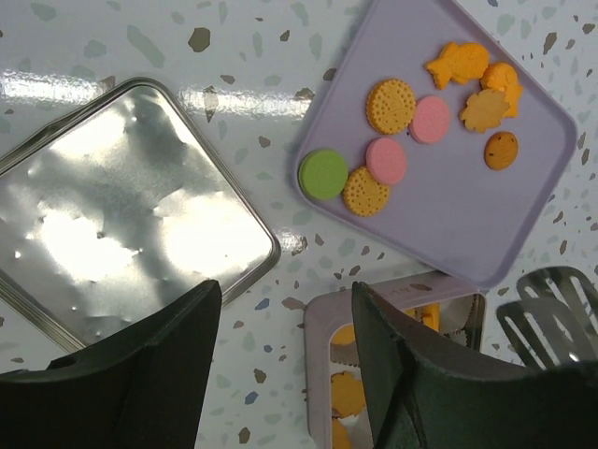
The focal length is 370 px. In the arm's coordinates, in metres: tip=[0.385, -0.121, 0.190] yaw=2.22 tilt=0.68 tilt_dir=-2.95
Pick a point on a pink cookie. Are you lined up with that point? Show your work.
Pink cookie: at (385, 154)
Where the gripper would land if lowered vertically: (223, 209)
Offset right in the image ≈ 0.146 m
Offset up in the image ≈ 0.045 m
Image right, in the arm's axes = (cos(yaw), sin(yaw)) = (cos(2.22), sin(2.22)) = (-0.605, 0.797)
Image up, in the arm's axes = (-sin(yaw), cos(yaw)) = (-0.797, -0.605)
Move = offset right * image right + offset up * image up = 0.146 * (-0.605, 0.797) + 0.045 * (-0.797, -0.605) = (-0.124, 0.089) m
Goal = tip + move = (0.385, -0.121) + (-0.124, 0.089) = (0.261, -0.032) m
Length of the move = sqrt((-0.124)^2 + 0.089^2) = 0.153 m
Lined up (within 0.02 m)? 0.153 >= 0.02, so no
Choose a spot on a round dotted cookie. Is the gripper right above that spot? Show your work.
Round dotted cookie: at (391, 100)
Where the gripper would land if lowered vertically: (223, 209)
Offset right in the image ≈ 0.149 m
Offset up in the image ≈ 0.093 m
Image right, in the arm's axes = (cos(yaw), sin(yaw)) = (cos(2.22), sin(2.22)) = (-0.605, 0.797)
Image up, in the arm's axes = (-sin(yaw), cos(yaw)) = (-0.797, -0.605)
Move = offset right * image right + offset up * image up = 0.149 * (-0.605, 0.797) + 0.093 * (-0.797, -0.605) = (-0.164, 0.062) m
Goal = tip + move = (0.385, -0.121) + (-0.164, 0.062) = (0.221, -0.059) m
Length of the move = sqrt((-0.164)^2 + 0.062^2) = 0.175 m
Lined up (within 0.02 m)? 0.175 >= 0.02, so no
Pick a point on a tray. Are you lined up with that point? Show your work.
Tray: at (462, 215)
Where the gripper would land if lowered vertically: (223, 209)
Offset right in the image ≈ 0.258 m
Offset up in the image ≈ -0.022 m
Image right, in the arm's axes = (cos(yaw), sin(yaw)) = (cos(2.22), sin(2.22)) = (-0.605, 0.797)
Image up, in the arm's axes = (-sin(yaw), cos(yaw)) = (-0.797, -0.605)
Move = offset right * image right + offset up * image up = 0.258 * (-0.605, 0.797) + (-0.022) * (-0.797, -0.605) = (-0.139, 0.219) m
Goal = tip + move = (0.385, -0.121) + (-0.139, 0.219) = (0.246, 0.098) m
Length of the move = sqrt((-0.139)^2 + 0.219^2) = 0.259 m
Lined up (within 0.02 m)? 0.259 >= 0.02, so no
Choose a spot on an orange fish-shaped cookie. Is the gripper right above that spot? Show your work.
Orange fish-shaped cookie: at (462, 63)
Where the gripper would land if lowered vertically: (223, 209)
Offset right in the image ≈ 0.222 m
Offset up in the image ≈ 0.128 m
Image right, in the arm's axes = (cos(yaw), sin(yaw)) = (cos(2.22), sin(2.22)) = (-0.605, 0.797)
Image up, in the arm's axes = (-sin(yaw), cos(yaw)) = (-0.797, -0.605)
Move = offset right * image right + offset up * image up = 0.222 * (-0.605, 0.797) + 0.128 * (-0.797, -0.605) = (-0.236, 0.099) m
Goal = tip + move = (0.385, -0.121) + (-0.236, 0.099) = (0.149, -0.022) m
Length of the move = sqrt((-0.236)^2 + 0.099^2) = 0.256 m
Lined up (within 0.02 m)? 0.256 >= 0.02, so no
